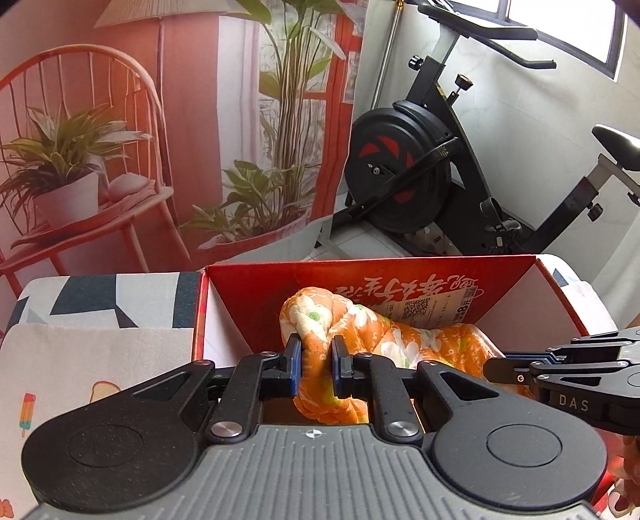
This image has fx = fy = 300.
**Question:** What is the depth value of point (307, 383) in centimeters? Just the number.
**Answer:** 13.7

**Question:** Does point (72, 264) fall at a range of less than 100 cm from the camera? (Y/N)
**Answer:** Y

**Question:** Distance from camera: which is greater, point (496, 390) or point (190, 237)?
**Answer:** point (190, 237)

